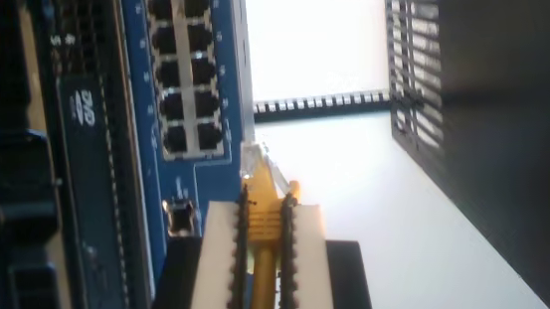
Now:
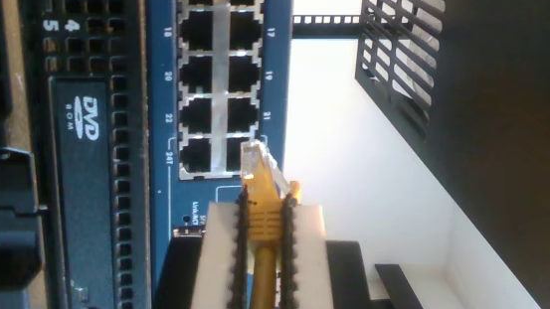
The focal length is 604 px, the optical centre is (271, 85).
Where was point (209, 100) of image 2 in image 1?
[179, 94]
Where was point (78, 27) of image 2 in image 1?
[74, 39]
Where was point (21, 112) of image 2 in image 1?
[38, 104]
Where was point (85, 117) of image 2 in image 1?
[83, 107]
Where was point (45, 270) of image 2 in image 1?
[62, 232]
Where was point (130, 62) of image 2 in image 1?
[112, 62]
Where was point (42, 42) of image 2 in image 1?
[50, 53]
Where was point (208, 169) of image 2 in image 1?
[185, 150]
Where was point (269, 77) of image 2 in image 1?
[222, 70]
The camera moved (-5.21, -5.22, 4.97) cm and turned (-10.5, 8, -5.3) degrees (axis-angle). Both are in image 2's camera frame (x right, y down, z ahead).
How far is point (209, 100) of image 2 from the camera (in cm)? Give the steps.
Match in image 1: (179, 94)
Lens distortion: small
Without the rotation = (179, 94) rotated by (10.5, -8, 5.3) degrees = (93, -32)
Disparity in y = -32 − 100 = -132 px
Pixels from centre = -32 − 85 = -117 px
Depth = (focal length × move down − pixels from centre × move ahead) ÷ disparity = (604 × (-5.22) − (-117) × 4.97) ÷ (-132) = (-3152.88 − (-581.49)) ÷ (-132) = -2571.39 ÷ (-132) = 19.5 cm
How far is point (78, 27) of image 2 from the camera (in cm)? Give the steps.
Match in image 1: (74, 39)
Lens distortion: small
Without the rotation = (74, 39) rotated by (10.5, -8, 5.3) degrees = (-23, -106)
Disparity in y = -106 − 27 = -133 px
Pixels from centre = -106 − 85 = -191 px
Depth = (focal length × move down − pixels from centre × move ahead) ÷ disparity = (604 × (-5.22) − (-191) × 4.97) ÷ (-133) = (-3152.88 − (-949.27)) ÷ (-133) = -2203.61 ÷ (-133) = 16.6 cm
